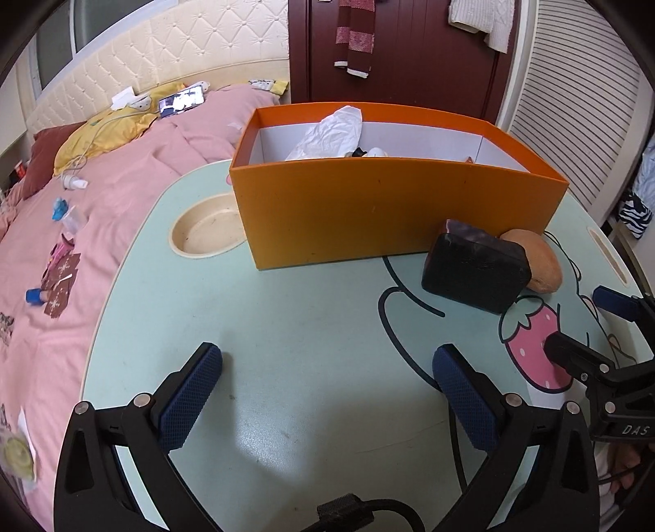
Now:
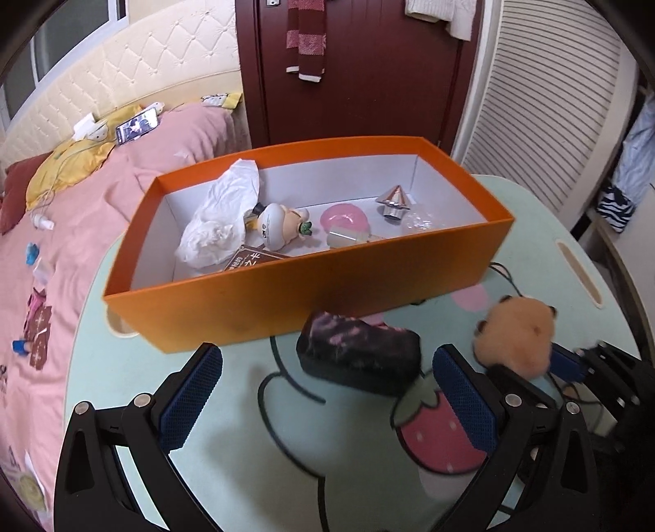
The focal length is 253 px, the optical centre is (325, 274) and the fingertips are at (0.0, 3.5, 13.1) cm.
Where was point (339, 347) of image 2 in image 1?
[475, 243]
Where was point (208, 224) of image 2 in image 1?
[312, 156]
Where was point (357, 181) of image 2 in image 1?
[435, 148]
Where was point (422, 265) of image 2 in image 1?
[511, 202]
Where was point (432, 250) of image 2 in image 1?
[519, 188]
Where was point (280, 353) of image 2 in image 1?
[395, 270]
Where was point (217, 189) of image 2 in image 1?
[321, 129]
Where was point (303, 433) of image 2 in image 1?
[429, 344]
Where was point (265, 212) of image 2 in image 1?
[369, 153]
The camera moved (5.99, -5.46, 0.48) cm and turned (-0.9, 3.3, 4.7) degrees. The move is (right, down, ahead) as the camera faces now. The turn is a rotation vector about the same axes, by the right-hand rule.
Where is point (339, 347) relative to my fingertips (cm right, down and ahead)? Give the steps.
Same point in image 1: (475, 243)
Lens distortion: large, but it has little effect on this depth
With the camera's turn undone = (475, 243) rotated by (0.9, -3.3, -4.7) degrees = (453, 229)
Parallax in y = 229 - 347 = -118 px
Pixels from centre = 229 - 274 = -45 px
Depth = (focal length * move down - pixels from centre * move ahead) / parallax = (253 * (-5.46) - (-45) * 0.48) / (-118) = (-1381.38 - (-21.6)) / (-118) = -1359.78 / (-118) = 11.5 cm
Right of the camera = (x - centre x) * depth / focal length = (339 - 325) * 11.5 / 253 = 0.6 cm
Down from the camera = (y - centre y) * depth / focal length = (347 - 274) * 11.5 / 253 = 3.3 cm
From the fingertips = (right, down, depth) - fingertips = (0.6, 3.3, 11.5) - (0.0, 3.5, 13.1) = (0.6, -0.2, -1.6) cm
Would closing now pinch that exact spot? yes
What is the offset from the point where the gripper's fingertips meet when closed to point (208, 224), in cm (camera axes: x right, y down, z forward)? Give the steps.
Same point in image 1: (312, 156)
Lens distortion: too large to triangulate
Depth ~ 17.4 cm
Right of the camera ~ -8.8 cm
Down from the camera ~ -3.8 cm
From the fingertips = (right, down, depth) - fingertips = (-8.8, -3.8, 17.4) - (0.0, 3.5, 13.1) = (-8.8, -7.3, 4.3) cm
Would closing now pinch that exact spot? no
